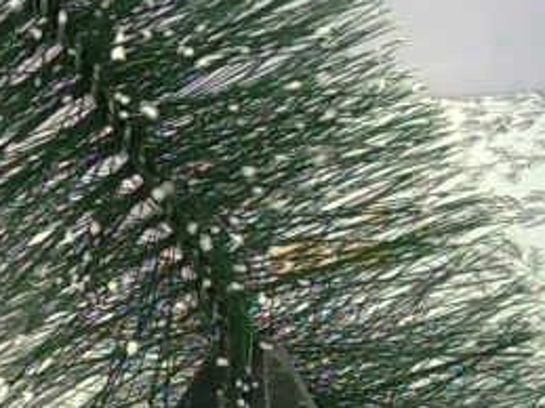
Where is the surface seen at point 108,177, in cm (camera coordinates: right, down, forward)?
(-2.7, -0.4, 13.7)

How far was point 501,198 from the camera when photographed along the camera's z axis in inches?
20.53

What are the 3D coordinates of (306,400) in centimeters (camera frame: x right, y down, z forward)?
(0.4, 2.6, 10.9)

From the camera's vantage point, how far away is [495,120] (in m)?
0.595

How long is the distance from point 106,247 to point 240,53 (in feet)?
0.131

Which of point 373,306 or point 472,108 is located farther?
point 472,108

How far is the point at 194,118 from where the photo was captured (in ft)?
0.456

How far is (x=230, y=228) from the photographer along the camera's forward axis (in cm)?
14.1

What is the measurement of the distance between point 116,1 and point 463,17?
492mm

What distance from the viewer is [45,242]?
0.140 meters

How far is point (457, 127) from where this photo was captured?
1.958 feet

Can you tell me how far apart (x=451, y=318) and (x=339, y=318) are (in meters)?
0.020

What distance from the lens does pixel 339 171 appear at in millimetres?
145

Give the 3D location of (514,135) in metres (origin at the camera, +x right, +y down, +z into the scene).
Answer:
(0.166, -0.046, 0.575)

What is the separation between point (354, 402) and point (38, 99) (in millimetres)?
74

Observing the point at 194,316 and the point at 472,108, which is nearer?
the point at 194,316

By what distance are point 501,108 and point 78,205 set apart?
51.3 centimetres

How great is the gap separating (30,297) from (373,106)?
0.069 metres

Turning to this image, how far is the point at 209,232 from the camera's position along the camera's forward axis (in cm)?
14.0

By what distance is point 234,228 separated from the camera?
141mm

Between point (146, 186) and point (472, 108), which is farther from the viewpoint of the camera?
point (472, 108)
